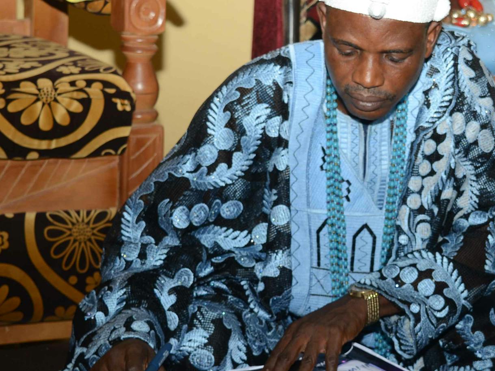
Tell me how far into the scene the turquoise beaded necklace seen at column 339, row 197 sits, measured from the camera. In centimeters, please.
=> 238.0 centimeters.
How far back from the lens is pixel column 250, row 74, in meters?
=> 2.319 meters.
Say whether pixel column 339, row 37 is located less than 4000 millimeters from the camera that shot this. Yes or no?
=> Yes.
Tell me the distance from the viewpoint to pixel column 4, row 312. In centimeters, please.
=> 285.0 centimeters.
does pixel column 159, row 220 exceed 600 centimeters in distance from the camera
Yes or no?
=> No.
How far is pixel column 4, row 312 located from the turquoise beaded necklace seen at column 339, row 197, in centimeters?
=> 92.2 centimeters.
